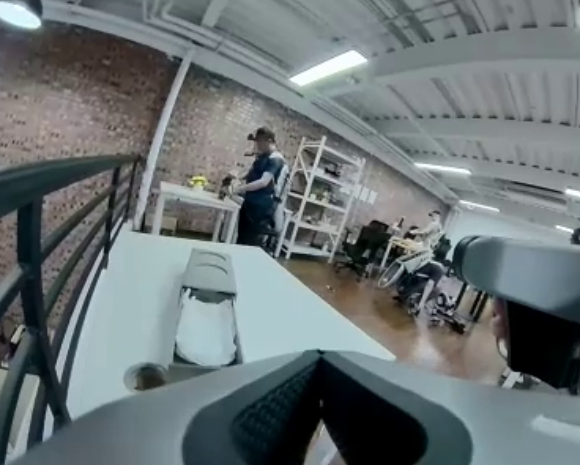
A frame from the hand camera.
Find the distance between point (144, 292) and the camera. 501 mm
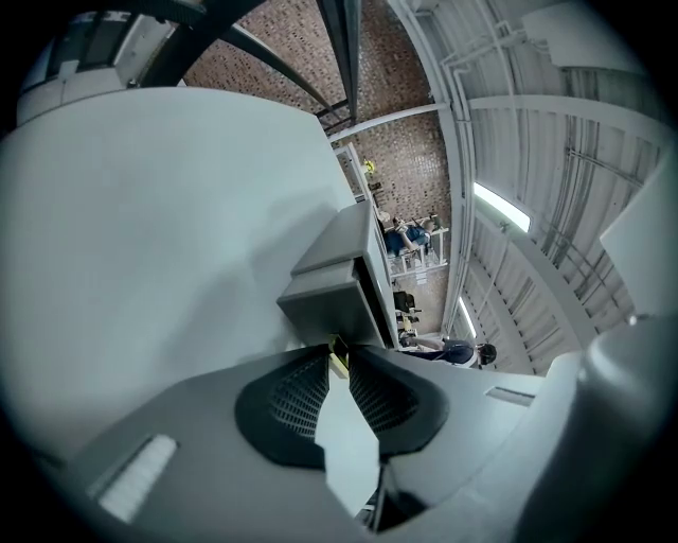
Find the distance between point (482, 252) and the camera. 3046 mm
